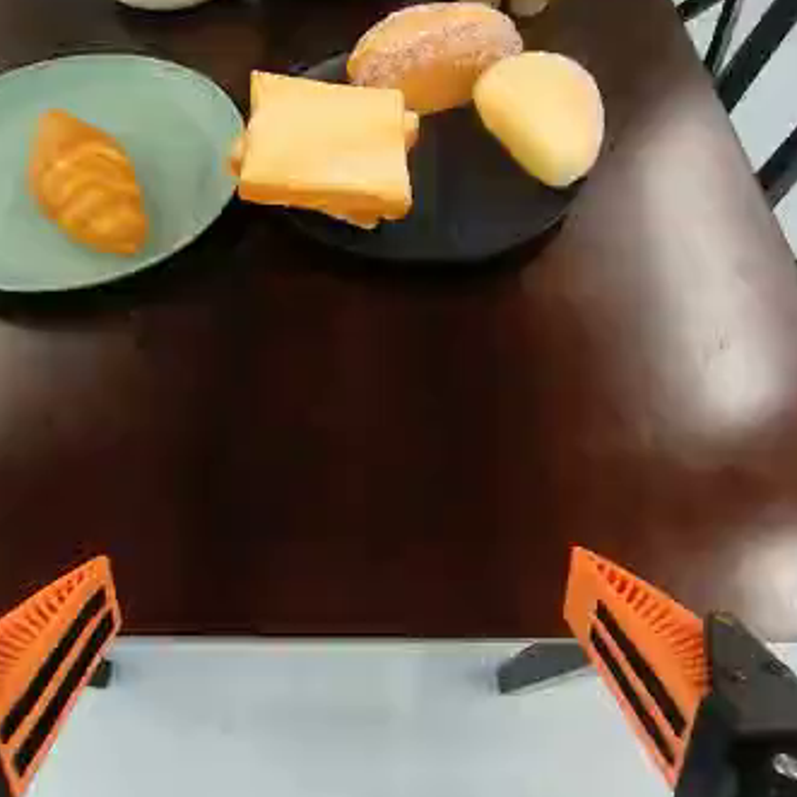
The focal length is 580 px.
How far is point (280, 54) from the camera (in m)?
0.510
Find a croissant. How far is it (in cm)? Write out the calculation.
Location: (83, 184)
Endpoints: (30, 156), (146, 214)
Size in pixels = √((146 - 30)² + (214 - 156)²) = 130 px
Physical size ≈ 9.0 cm
Depth = focal length · physical size / size in pixels = 580 · 9.0 / 130 = 40.2 cm
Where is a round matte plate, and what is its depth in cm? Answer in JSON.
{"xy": [480, 208], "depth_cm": 40.9}
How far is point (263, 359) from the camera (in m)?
0.359
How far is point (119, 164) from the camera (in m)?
0.386
